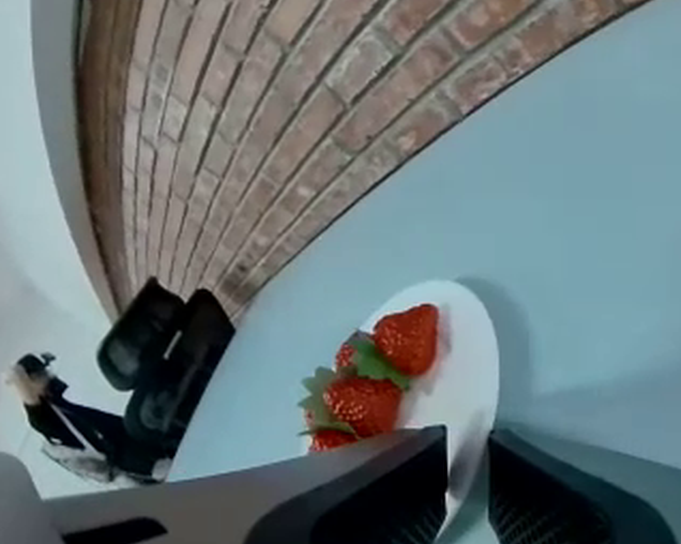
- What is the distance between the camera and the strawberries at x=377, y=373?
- 145mm
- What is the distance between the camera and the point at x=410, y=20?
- 321mm
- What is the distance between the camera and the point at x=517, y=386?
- 110mm
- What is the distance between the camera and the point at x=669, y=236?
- 79mm
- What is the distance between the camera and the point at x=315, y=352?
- 328mm
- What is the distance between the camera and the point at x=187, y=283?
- 1321mm
